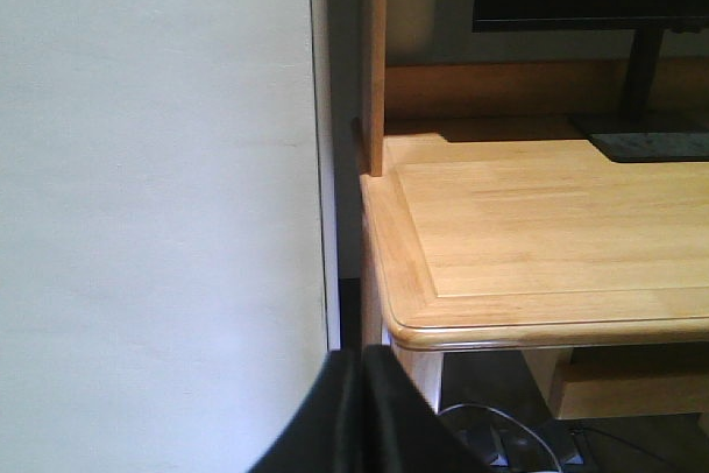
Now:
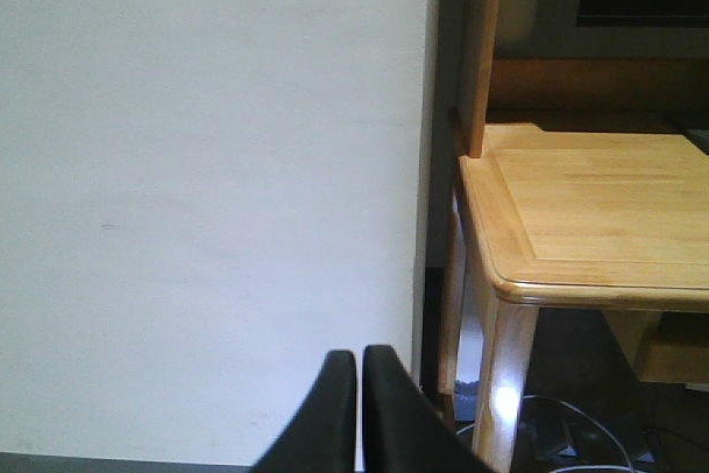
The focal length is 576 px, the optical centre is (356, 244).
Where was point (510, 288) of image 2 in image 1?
[408, 335]
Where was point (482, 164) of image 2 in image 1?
[383, 184]
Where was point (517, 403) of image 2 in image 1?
hidden
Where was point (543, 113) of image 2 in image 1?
[447, 122]
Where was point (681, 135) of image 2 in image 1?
[586, 140]
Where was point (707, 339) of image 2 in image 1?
[621, 371]
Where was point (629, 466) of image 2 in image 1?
[559, 471]
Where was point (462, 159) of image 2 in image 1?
[363, 178]
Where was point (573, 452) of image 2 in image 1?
[504, 462]
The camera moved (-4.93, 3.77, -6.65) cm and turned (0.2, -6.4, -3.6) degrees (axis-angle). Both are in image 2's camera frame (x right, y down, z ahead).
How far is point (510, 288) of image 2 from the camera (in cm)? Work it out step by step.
Match in image 1: (408, 335)
Lens distortion: small
Corrected for the turn = (408, 335) rotated by (-0.2, 6.4, 3.6) degrees = (468, 344)
Shift in y = 344 - 288 = 56 px
Pixels from centre = 344 - 244 = 100 px
Depth = (focal length · move down - pixels from centre · move ahead) / shift = (576 · 3.77 - 100 · (-6.65)) / 56 = (2171.52 - (-665)) / 56 = 2836.52 / 56 = 50.7 cm
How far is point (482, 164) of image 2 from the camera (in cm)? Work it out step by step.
Match in image 1: (383, 184)
Lens distortion: small
Corrected for the turn = (383, 184) rotated by (-0.2, 6.4, 3.6) degrees = (452, 189)
Shift in x = 452 - 482 = -30 px
Pixels from centre = 452 - 356 = 96 px
Depth = (focal length · move right - pixels from centre · move ahead) / shift = (576 · (-4.93) - 96 · (-6.65)) / (-30) = (-2839.68 - (-638.4)) / (-30) = -2201.28 / (-30) = 73.4 cm
